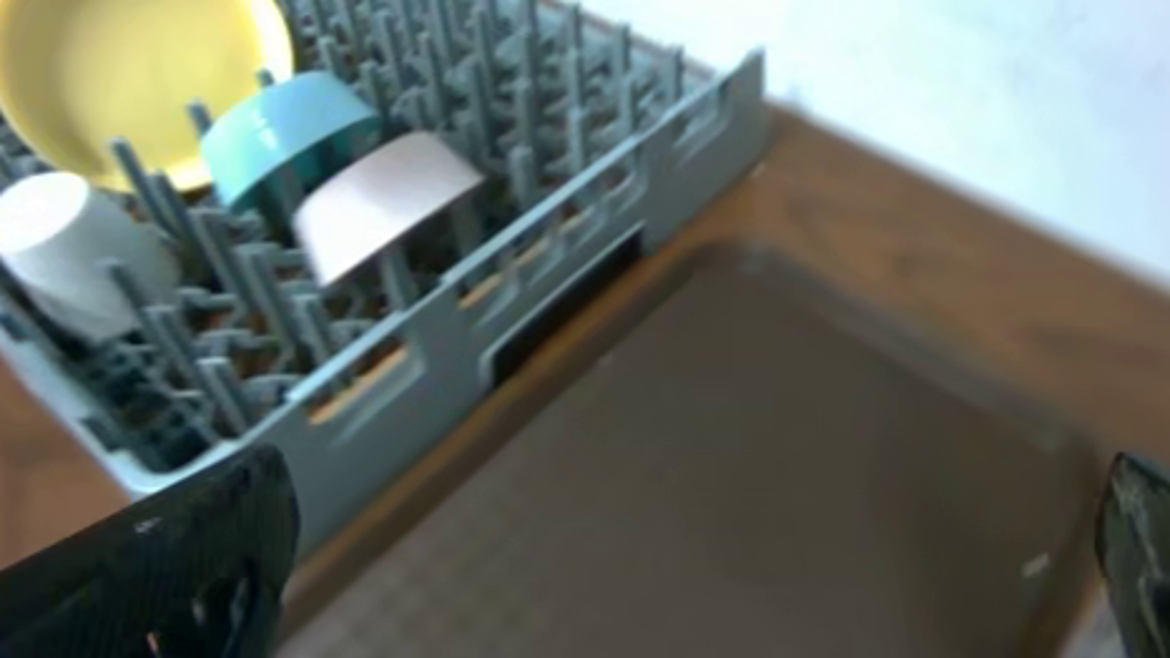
**The white paper cup at column 53, row 227 — real length? Use cm. Number only.**
10

**Can you tell me whether the white paper cup at column 53, row 227 or the yellow plate at column 136, row 23 is closer to the camera?**
white paper cup

**Depth reading at the brown tray at column 784, row 503? Use cm. Number only.**
45

